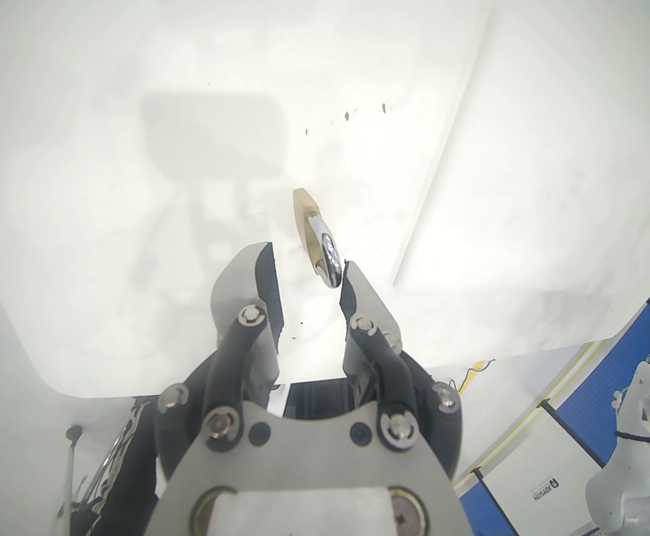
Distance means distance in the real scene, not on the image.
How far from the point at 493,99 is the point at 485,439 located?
12.505ft

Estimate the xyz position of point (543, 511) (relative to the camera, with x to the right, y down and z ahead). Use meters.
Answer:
(2.621, 2.803, 2.371)

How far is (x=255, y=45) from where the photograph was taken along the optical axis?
0.365 feet

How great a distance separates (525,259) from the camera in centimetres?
24.7

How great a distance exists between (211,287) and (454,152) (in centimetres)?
19.7

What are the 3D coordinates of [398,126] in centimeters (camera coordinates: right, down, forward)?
(5.1, -8.7, 14.7)

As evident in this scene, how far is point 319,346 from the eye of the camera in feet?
0.79

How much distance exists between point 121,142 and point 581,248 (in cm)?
44.2

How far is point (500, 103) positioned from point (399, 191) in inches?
3.52

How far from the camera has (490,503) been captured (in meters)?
2.97

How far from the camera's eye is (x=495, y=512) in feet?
9.44

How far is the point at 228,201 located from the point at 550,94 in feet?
0.79

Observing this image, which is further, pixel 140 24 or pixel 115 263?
pixel 115 263

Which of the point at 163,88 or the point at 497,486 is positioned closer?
the point at 163,88

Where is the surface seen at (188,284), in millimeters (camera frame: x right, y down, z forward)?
(-89, 12, 169)

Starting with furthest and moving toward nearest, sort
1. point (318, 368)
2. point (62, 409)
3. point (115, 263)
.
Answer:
point (62, 409) > point (318, 368) > point (115, 263)

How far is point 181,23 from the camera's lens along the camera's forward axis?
0.10 m

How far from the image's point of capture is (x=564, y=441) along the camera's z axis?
92.91 inches

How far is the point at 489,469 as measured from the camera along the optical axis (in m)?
3.12

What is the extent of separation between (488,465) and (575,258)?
450.6cm

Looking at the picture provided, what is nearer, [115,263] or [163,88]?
[163,88]

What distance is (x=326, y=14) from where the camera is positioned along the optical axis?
111 mm

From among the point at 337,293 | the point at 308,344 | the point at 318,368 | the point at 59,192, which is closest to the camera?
the point at 59,192
